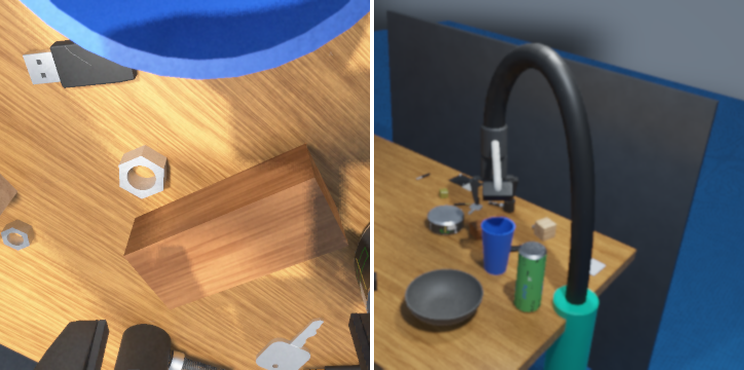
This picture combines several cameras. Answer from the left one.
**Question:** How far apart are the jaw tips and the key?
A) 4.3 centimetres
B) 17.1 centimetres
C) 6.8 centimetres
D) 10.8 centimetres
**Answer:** B) 17.1 centimetres

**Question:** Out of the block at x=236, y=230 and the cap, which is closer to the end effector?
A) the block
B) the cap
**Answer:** A) the block

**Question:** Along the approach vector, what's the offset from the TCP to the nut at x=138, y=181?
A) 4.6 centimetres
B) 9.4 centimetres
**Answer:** B) 9.4 centimetres

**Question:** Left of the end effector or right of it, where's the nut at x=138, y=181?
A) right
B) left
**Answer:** B) left

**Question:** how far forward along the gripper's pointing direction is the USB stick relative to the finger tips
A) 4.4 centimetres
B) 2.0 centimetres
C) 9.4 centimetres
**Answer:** C) 9.4 centimetres

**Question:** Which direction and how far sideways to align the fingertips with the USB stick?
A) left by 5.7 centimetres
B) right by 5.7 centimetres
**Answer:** A) left by 5.7 centimetres

